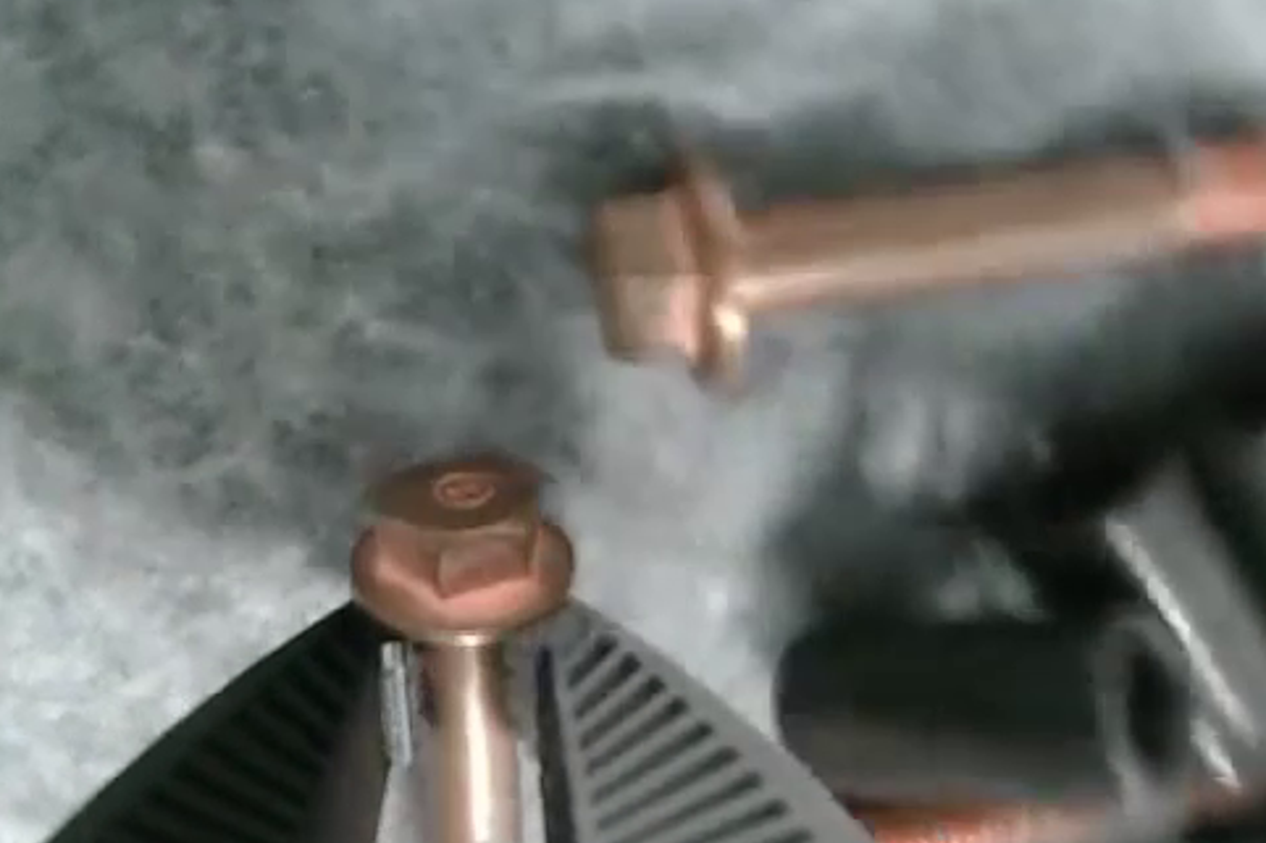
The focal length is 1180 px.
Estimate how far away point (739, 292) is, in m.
0.097
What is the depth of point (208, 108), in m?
0.103
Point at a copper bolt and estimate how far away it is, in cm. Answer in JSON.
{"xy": [689, 271], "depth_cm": 9.5}
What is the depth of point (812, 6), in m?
0.098
